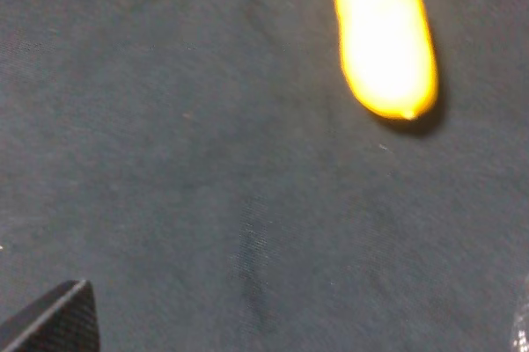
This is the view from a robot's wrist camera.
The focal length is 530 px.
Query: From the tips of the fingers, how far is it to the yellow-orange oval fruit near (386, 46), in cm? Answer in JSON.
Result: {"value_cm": 26.5}
